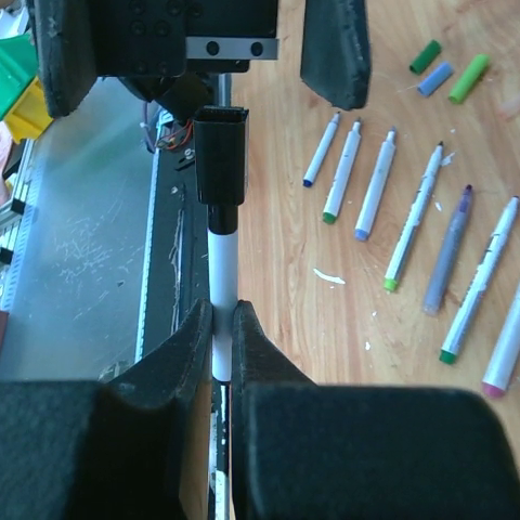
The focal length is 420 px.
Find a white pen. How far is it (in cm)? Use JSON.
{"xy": [498, 238], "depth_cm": 29.4}
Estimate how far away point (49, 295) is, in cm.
65.2
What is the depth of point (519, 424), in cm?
25.8
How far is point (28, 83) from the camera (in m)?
0.82
